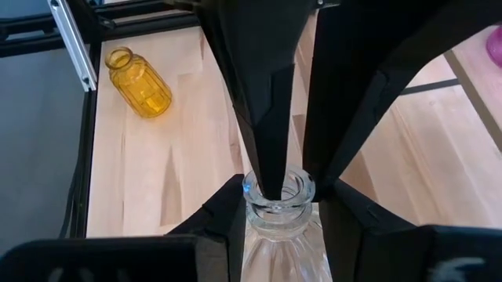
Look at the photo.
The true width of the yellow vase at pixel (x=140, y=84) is 6 centimetres.
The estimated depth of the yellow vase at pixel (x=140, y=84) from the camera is 36 centimetres.
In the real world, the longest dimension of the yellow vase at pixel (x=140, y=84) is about 11 centimetres.
